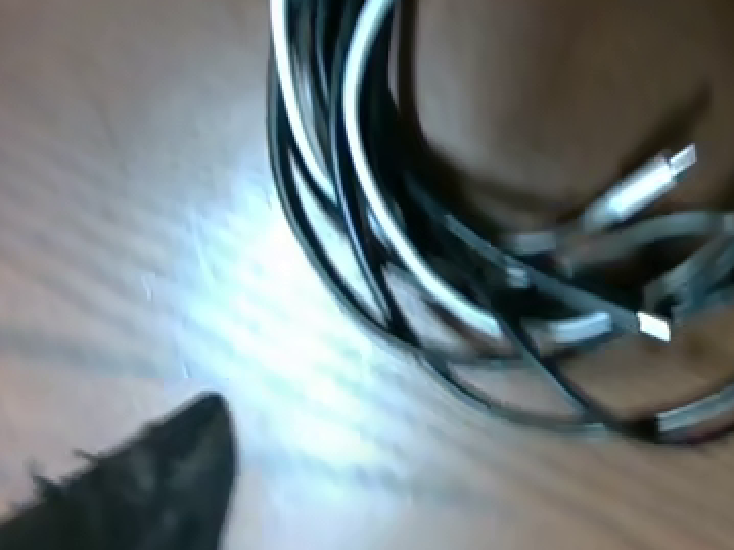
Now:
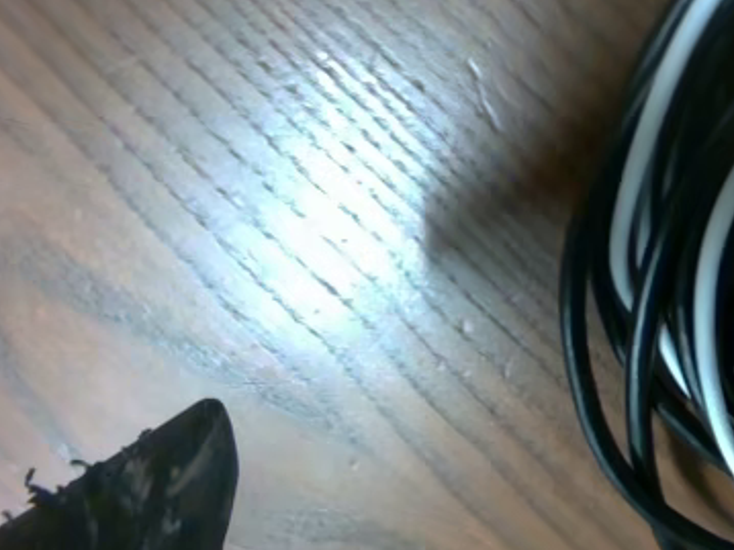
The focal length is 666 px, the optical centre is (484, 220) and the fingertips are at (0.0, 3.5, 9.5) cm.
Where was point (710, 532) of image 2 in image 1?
[466, 362]
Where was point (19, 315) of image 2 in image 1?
out of view
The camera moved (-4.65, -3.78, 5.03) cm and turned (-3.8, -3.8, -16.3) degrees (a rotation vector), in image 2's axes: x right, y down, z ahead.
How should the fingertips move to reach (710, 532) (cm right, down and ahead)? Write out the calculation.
Same point in image 1: (466, 362)
Lens distortion: small
With the camera's turn undone = (466, 362) rotated by (3.8, 3.8, 16.3) degrees = (477, 312)
Shift in x = 477 - 710 = -233 px
Pixels from centre = 477 - 484 = -7 px
Depth = (focal length * move right - pixels from centre * move ahead) / shift = (666 * (-4.65) - (-7) * 5.03) / (-233) = (-3096.9 - (-35.21)) / (-233) = -3061.69 / (-233) = 13.1 cm
Right of the camera = (x - centre x) * depth / focal length = (710 - 484) * 13.1 / 666 = 4.4 cm
Down from the camera = (y - centre y) * depth / focal length = (532 - 220) * 13.1 / 666 = 6.1 cm
Offset = (right, down, depth) - fingertips = (4.4, 6.1, 13.1) - (0.0, 3.5, 9.5) = (4.4, 2.6, 3.6) cm
Between the fingers? no
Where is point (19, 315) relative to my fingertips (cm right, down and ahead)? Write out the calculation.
Same point in image 1: out of view, so can't triangulate
Estimated depth: about 16.2 cm
Right of the camera: about -11.5 cm
Down from the camera: about 2.4 cm
Offset = (right, down, depth) - fingertips = (-11.5, 2.4, 16.2) - (0.0, 3.5, 9.5) = (-11.5, -1.1, 6.7) cm
Between the fingers? no
